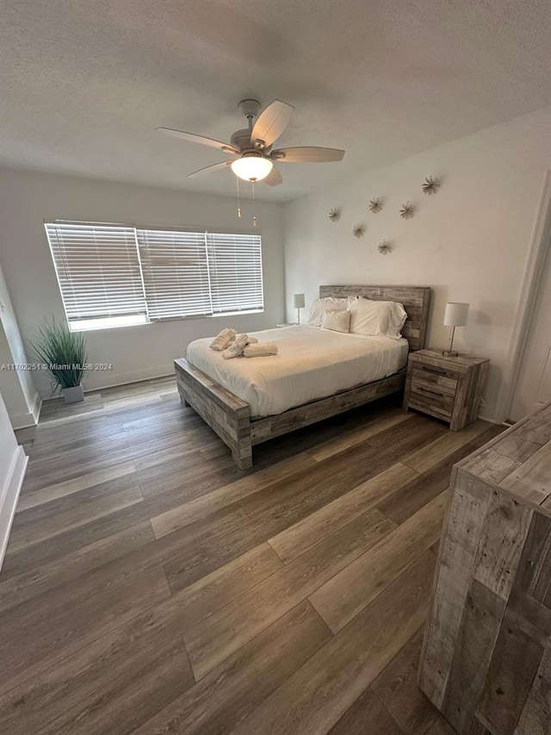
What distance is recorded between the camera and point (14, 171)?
3.17 m

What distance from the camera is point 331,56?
5.42 feet

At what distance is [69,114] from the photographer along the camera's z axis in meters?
2.14

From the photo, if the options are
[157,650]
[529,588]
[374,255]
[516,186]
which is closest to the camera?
[529,588]

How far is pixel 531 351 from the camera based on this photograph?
2.59 meters

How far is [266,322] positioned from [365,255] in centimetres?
215

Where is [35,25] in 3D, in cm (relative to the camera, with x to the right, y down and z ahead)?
(-114, -163, 139)

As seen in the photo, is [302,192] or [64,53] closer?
[64,53]

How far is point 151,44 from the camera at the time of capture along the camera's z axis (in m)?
1.53

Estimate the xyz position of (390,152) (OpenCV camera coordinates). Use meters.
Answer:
(1.18, -2.21, 3.01)

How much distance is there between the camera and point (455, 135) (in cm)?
265

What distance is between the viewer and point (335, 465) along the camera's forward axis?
7.52 feet

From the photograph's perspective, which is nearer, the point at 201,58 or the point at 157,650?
the point at 157,650

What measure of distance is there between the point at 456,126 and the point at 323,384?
2.46 meters

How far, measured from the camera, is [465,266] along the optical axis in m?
2.88

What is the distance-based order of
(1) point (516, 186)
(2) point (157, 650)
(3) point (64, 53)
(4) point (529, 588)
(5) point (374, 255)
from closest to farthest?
1. (4) point (529, 588)
2. (2) point (157, 650)
3. (3) point (64, 53)
4. (1) point (516, 186)
5. (5) point (374, 255)

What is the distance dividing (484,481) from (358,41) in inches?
85.7

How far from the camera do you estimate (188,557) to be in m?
1.61

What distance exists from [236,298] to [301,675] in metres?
4.59

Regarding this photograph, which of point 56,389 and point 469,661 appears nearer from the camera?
point 469,661

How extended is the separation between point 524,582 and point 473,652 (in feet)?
1.10

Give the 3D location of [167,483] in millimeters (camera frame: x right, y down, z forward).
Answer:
(-804, 865, 2178)

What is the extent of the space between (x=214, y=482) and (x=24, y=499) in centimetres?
133
